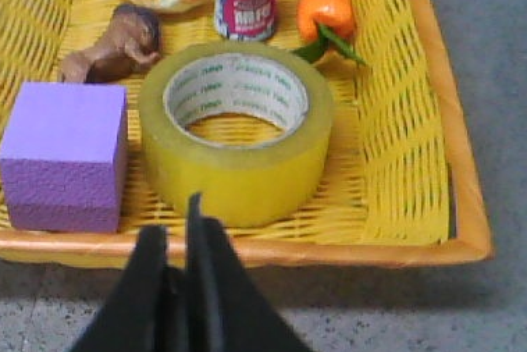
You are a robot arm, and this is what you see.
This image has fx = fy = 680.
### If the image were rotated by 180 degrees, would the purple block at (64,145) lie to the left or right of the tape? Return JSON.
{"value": "right"}

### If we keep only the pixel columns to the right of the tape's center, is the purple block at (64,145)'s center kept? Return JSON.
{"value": "no"}

